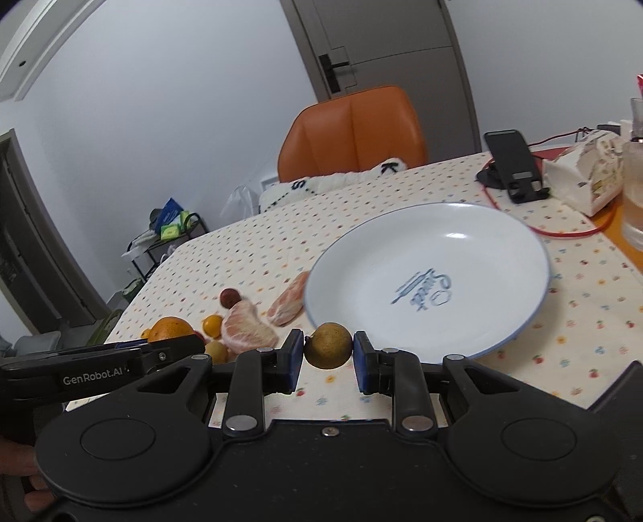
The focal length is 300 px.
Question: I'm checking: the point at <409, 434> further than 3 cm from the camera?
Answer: Yep

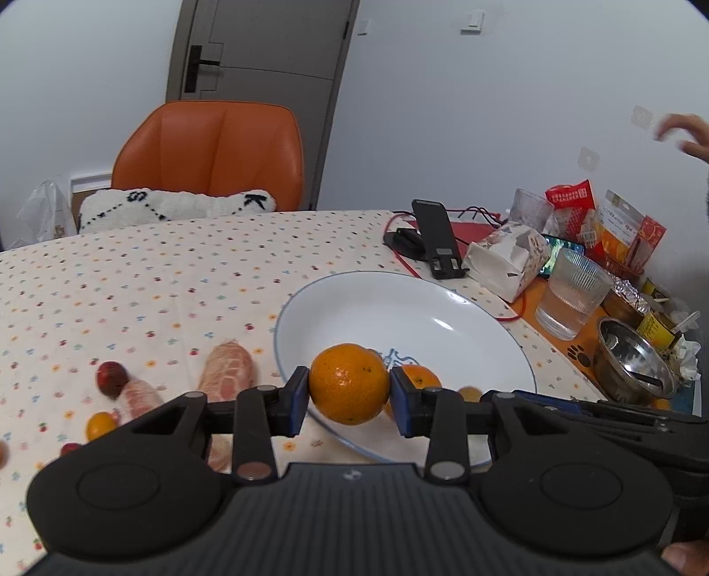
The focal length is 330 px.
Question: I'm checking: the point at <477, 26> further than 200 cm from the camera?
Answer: Nope

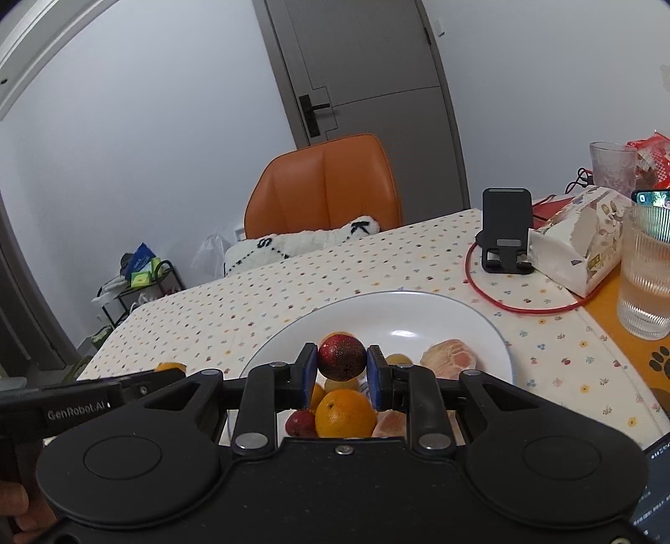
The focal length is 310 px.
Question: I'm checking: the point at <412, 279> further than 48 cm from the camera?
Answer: Nope

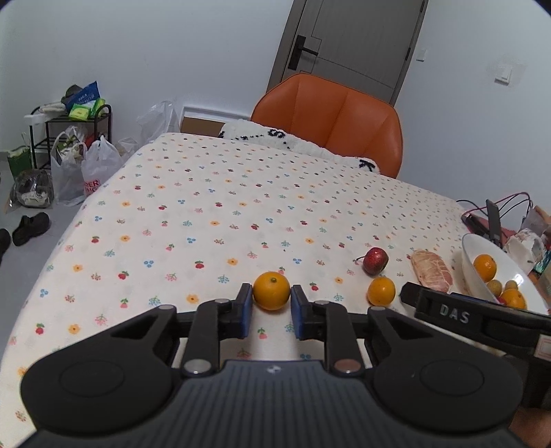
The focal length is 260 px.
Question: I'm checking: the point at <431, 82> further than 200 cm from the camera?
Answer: Nope

